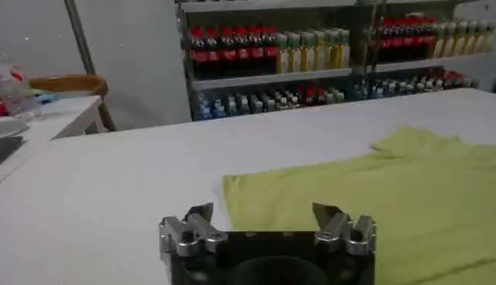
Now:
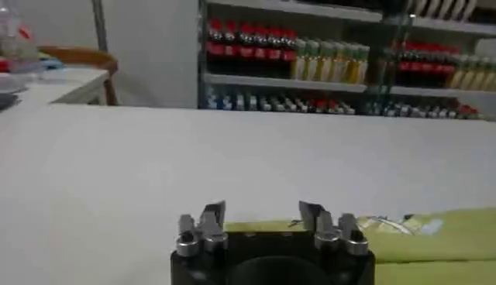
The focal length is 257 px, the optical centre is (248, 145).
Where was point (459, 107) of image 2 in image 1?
[445, 74]
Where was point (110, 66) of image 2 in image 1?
[100, 90]
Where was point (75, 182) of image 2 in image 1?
[93, 211]
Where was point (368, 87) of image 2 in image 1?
[353, 69]
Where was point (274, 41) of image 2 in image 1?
[256, 39]
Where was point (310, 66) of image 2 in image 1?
[294, 58]
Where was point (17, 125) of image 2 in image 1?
[28, 166]
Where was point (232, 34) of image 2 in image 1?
[213, 39]
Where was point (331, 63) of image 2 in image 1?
[314, 52]
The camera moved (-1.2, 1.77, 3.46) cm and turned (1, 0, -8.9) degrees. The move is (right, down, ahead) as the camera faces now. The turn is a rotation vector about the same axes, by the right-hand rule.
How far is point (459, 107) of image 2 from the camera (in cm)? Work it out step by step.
Match in image 1: (445, 74)
Lens distortion: small
Without the rotation = (445, 74) rotated by (-1, 0, 8.9) degrees = (453, 110)
Shift in x = 453 − 459 = -6 px, too small to triangulate
Estimated depth ≈ 170.6 cm
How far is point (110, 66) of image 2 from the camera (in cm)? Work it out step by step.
Match in image 1: (100, 90)
Lens distortion: small
Without the rotation = (100, 90) rotated by (-1, 0, 8.9) degrees = (111, 73)
Shift in y = 73 − 66 = 7 px, too small to triangulate
Estimated depth ≈ 125.3 cm
